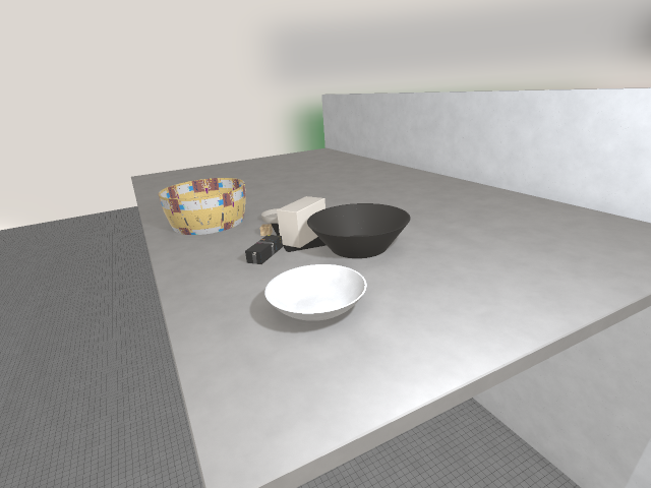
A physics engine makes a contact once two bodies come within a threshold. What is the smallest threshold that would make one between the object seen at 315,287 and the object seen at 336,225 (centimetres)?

Approx. 7.4 cm

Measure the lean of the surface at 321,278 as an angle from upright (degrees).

Approx. 45°

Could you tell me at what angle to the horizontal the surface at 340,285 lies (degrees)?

Approx. 39°

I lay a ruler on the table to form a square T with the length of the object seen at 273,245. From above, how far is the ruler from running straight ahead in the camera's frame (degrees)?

Approx. 69°

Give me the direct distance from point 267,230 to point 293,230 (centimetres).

Approx. 12.2 cm

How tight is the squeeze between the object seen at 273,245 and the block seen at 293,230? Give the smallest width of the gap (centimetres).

Approx. 1.0 cm

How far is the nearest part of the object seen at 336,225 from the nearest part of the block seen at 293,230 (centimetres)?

Approx. 1.0 cm

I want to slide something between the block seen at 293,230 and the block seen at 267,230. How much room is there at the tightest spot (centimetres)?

Approx. 6.4 cm

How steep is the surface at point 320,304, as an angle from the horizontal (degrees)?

Approx. 0°

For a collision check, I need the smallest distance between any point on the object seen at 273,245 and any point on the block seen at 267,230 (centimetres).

Approx. 6.8 cm

